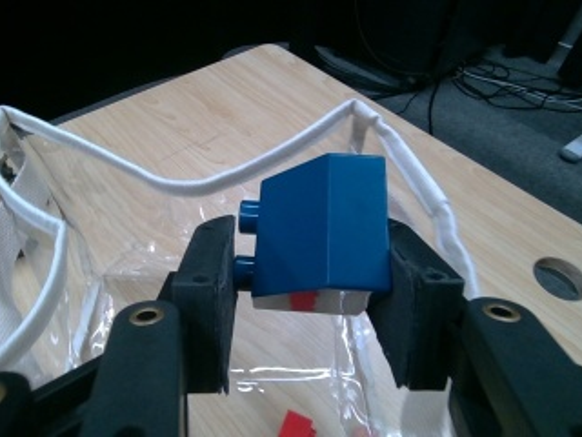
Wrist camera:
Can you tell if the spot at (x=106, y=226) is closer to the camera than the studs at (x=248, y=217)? no
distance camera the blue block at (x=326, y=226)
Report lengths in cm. 8.8
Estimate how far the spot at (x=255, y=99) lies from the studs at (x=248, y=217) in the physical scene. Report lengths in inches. 19.4
